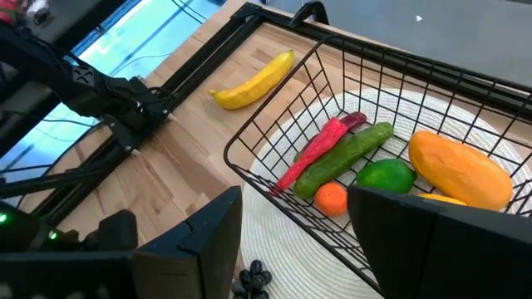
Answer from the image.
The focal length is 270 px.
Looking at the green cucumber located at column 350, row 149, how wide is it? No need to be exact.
Best guess: 0.04 meters.
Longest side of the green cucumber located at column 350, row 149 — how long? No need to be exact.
Maybe 0.16 meters.
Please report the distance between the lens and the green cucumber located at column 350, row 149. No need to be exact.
0.36 meters from the camera.
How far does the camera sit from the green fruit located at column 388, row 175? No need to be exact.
It's about 0.32 meters away.
